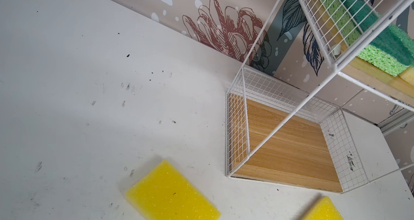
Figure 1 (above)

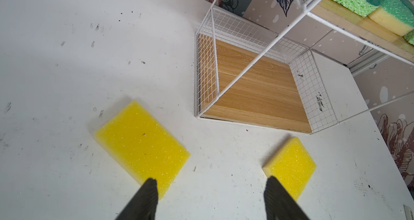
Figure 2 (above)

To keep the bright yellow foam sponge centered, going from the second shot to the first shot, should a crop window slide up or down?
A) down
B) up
A
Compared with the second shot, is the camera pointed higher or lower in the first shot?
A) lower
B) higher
B
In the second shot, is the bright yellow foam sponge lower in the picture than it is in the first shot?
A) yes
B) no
B
